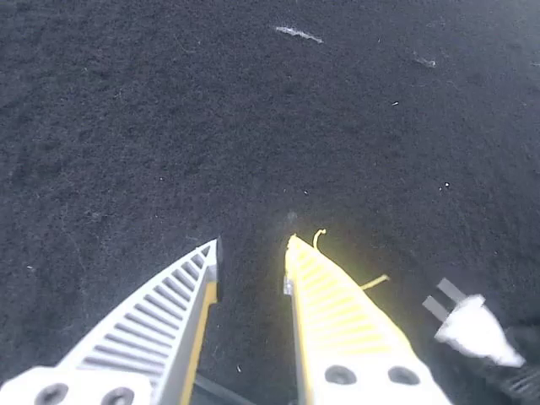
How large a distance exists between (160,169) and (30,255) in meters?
0.065

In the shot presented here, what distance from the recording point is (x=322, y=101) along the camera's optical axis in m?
0.234

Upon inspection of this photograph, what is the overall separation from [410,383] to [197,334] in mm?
53

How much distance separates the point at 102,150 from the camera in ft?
0.597

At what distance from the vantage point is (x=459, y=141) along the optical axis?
24.7 cm

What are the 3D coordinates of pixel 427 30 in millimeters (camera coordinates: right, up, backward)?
(127, 126, -294)

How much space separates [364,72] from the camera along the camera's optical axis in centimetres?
25.5

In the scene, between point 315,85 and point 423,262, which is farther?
point 315,85

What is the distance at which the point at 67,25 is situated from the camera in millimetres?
211

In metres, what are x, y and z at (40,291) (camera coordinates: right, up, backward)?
(-0.085, -0.037, -0.149)

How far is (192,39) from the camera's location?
23.0 centimetres

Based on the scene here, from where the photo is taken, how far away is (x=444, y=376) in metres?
0.173

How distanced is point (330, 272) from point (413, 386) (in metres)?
0.036

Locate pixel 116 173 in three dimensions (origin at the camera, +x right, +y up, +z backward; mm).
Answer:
(-67, 11, -179)

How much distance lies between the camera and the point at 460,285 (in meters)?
0.197

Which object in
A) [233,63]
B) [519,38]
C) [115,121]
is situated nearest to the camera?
[115,121]

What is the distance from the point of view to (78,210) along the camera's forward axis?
167 mm

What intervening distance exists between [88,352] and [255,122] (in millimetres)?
156

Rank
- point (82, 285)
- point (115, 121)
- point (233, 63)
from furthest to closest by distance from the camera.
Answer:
point (233, 63), point (115, 121), point (82, 285)

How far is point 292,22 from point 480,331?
0.213 meters

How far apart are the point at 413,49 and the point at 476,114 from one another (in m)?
0.064

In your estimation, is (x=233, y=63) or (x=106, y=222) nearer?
(x=106, y=222)

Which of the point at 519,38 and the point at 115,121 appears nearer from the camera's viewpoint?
the point at 115,121
